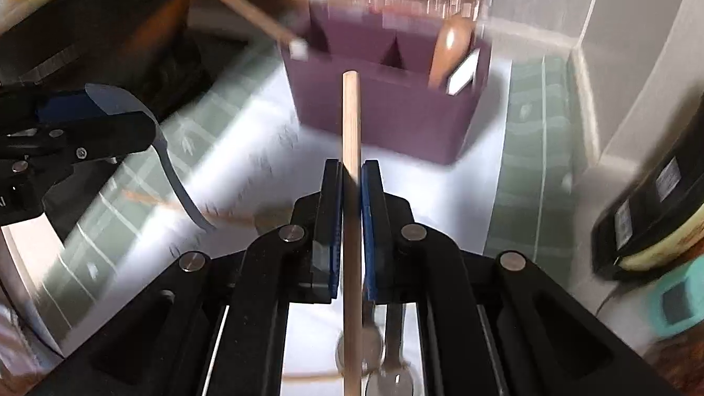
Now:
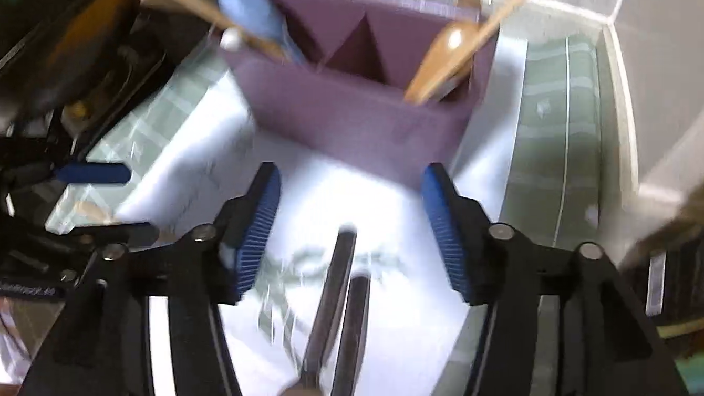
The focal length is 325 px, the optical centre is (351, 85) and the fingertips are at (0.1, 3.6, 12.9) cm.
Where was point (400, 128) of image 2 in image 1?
[425, 112]
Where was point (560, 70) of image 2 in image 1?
[538, 80]
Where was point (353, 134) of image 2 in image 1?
[388, 121]
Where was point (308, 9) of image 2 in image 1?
[347, 31]
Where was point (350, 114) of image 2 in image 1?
[389, 104]
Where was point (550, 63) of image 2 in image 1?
[530, 75]
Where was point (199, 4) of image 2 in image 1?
[263, 19]
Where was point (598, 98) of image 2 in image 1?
[568, 99]
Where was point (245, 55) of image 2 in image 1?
[308, 62]
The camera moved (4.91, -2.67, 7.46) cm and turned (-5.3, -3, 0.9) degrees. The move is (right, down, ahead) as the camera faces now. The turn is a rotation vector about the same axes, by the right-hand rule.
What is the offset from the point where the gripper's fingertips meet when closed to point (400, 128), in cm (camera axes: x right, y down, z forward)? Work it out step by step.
Same point in image 1: (425, 112)
Lens distortion: small
With the camera's turn undone = (425, 112) rotated by (5.3, 3, -0.9) degrees = (443, 81)
Shift in y = 81 - 128 = -47 px
Pixels from centre = 81 - 85 = -4 px
Depth = (focal length * move down - pixels from centre * move ahead) / shift = (325 * (-2.67) - (-4) * 7.46) / (-47) = (-867.75 - (-29.84)) / (-47) = -837.91 / (-47) = 17.8 cm
Right of the camera = (x - centre x) * depth / focal length = (400 - 351) * 17.8 / 325 = 2.7 cm
Down from the camera = (y - centre y) * depth / focal length = (128 - 85) * 17.8 / 325 = 2.4 cm
Offset = (right, down, depth) - fingertips = (2.7, 2.4, 17.8) - (0.1, 3.6, 12.9) = (2.6, -1.2, 4.9) cm
Would closing now pinch that exact spot? no
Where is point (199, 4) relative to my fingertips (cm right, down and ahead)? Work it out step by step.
Same point in image 1: (263, 19)
Lens distortion: too large to triangulate
Depth by eye: about 21.4 cm
Right of the camera: about -11.2 cm
Down from the camera: about -6.0 cm
Offset = (right, down, depth) - fingertips = (-11.2, -6.0, 21.4) - (0.1, 3.6, 12.9) = (-11.3, -9.6, 8.5) cm
Would closing now pinch that exact spot? no
